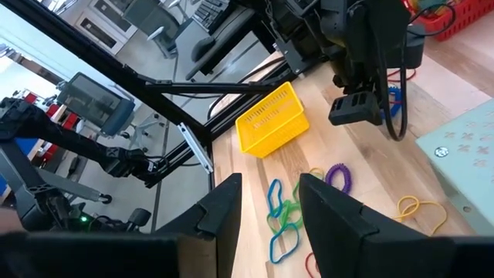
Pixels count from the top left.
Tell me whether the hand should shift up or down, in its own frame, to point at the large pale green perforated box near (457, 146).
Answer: down
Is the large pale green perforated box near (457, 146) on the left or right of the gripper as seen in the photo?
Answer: right
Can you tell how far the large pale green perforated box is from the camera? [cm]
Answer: around 20.4 cm
